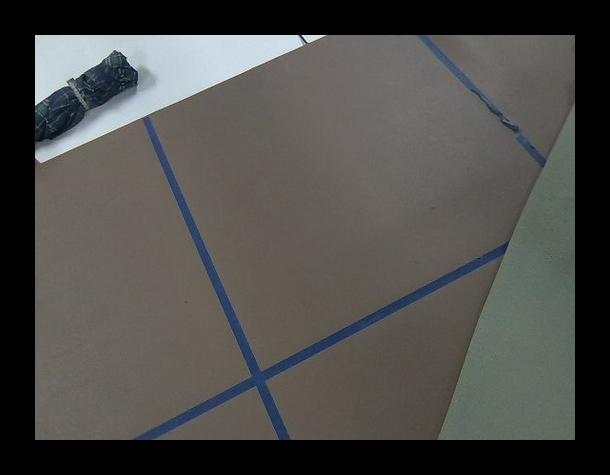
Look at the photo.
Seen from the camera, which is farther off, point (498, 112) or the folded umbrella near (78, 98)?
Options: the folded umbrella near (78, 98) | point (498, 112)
the folded umbrella near (78, 98)
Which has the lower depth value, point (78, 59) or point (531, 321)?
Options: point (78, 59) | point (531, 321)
point (531, 321)
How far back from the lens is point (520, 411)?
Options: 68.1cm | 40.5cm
40.5cm
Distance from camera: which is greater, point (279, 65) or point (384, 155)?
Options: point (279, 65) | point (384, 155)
point (279, 65)
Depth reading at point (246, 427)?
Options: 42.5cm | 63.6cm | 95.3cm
42.5cm
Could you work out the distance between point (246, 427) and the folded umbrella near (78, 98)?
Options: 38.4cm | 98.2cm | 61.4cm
61.4cm
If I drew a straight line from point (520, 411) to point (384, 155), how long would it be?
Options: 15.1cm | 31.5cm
31.5cm
